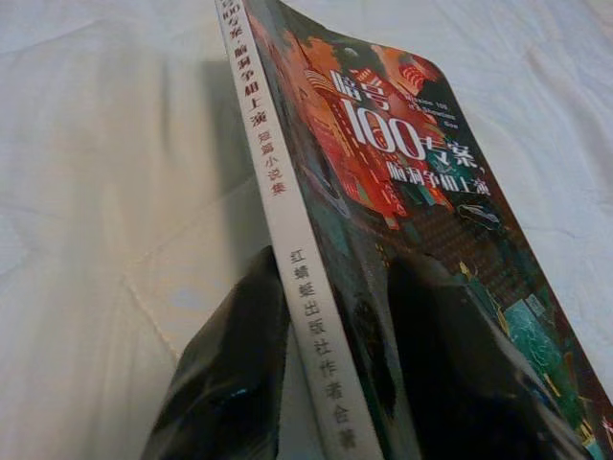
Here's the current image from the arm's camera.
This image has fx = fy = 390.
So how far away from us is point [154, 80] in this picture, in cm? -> 18.4 cm
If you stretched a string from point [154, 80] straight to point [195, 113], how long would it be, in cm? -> 2.8 cm
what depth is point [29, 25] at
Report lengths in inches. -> 7.3 in
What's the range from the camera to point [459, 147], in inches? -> 7.7 in
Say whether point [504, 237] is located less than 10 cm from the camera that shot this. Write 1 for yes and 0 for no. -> 0
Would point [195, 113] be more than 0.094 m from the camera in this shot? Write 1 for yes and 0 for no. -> 1
